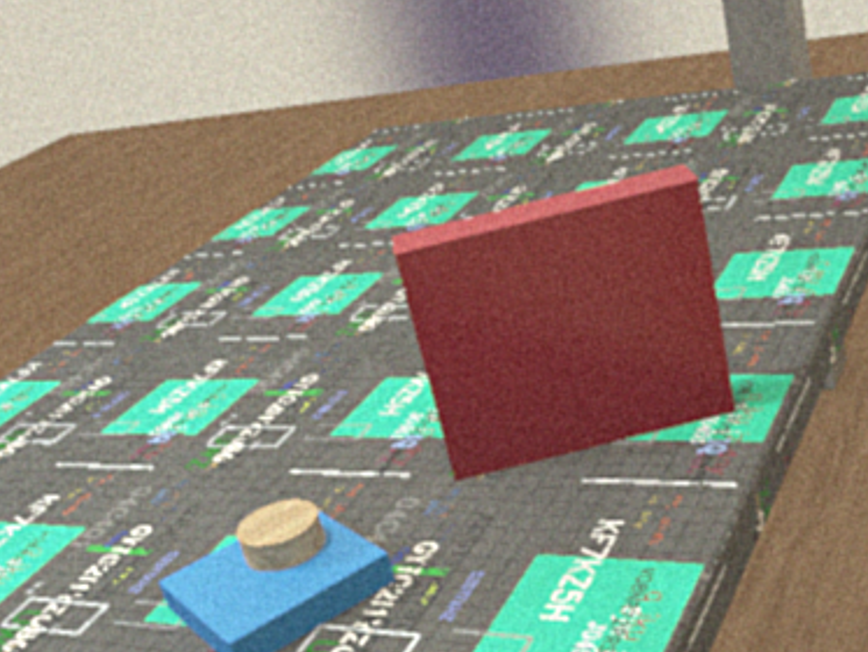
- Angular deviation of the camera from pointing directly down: 69 degrees
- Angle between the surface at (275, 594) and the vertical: 90 degrees
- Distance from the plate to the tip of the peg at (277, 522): 0.014m
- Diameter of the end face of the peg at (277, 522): 0.037m
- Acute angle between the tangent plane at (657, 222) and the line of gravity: 0 degrees
